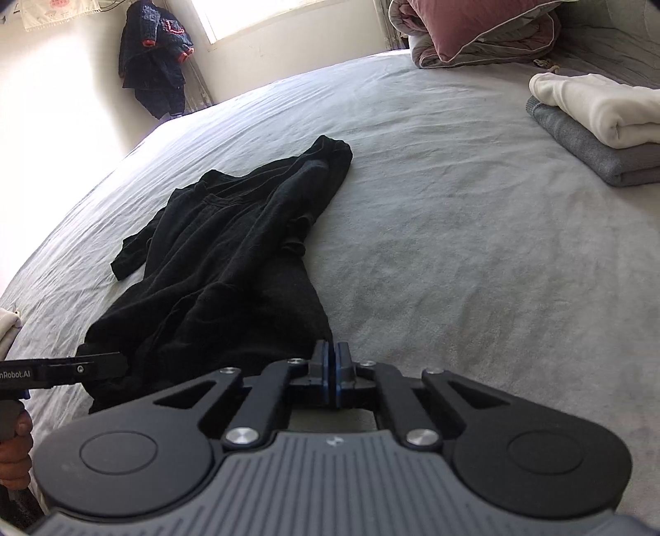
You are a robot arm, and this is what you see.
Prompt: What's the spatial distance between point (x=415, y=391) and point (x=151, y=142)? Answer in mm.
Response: 1695mm

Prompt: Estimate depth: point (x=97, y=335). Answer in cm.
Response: 18.2cm

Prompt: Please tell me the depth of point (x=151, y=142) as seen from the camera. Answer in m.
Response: 1.280m

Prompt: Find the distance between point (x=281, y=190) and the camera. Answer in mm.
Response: 280mm

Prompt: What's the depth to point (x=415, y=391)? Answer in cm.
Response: 8.4cm

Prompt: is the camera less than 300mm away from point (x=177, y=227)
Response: nope

